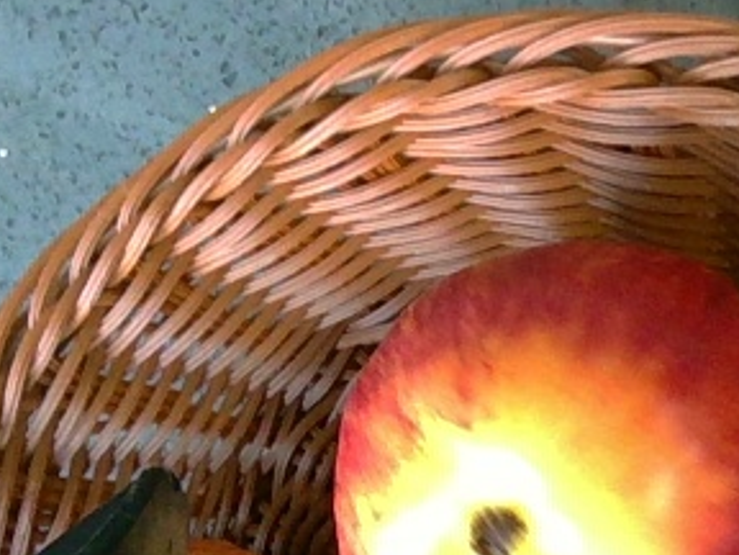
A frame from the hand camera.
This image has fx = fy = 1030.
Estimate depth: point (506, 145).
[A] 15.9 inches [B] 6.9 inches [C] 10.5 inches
[B]
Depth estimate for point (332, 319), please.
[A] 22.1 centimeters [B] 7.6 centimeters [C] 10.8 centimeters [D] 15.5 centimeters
[A]
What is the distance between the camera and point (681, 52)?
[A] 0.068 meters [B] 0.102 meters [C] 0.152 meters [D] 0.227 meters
[C]
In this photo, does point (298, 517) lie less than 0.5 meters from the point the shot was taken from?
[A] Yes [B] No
[A]
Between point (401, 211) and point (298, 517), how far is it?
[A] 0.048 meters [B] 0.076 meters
[B]
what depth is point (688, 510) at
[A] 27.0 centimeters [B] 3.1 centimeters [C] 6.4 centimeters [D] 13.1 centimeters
[D]
